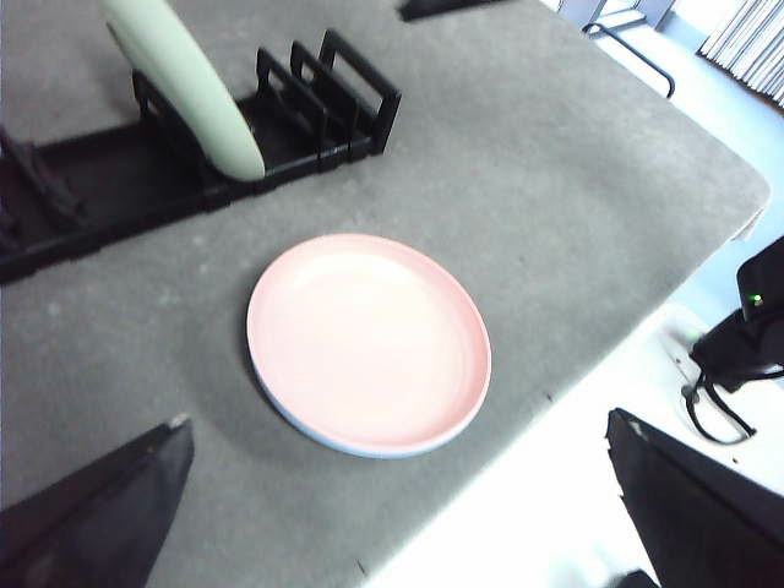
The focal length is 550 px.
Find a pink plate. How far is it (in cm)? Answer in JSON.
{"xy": [369, 342], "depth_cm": 47.4}
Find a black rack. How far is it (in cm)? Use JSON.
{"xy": [77, 195], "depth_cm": 47.5}
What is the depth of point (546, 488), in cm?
45.8
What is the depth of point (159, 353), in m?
0.421
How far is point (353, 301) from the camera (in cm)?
49.3
